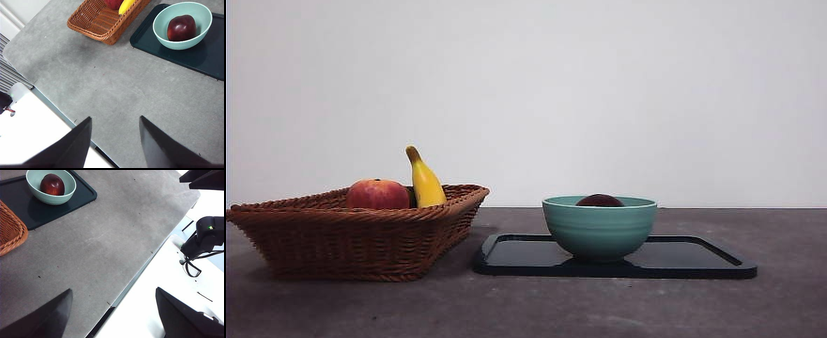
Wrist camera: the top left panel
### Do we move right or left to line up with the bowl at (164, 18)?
right

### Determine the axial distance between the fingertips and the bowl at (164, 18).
approx. 12.5 in

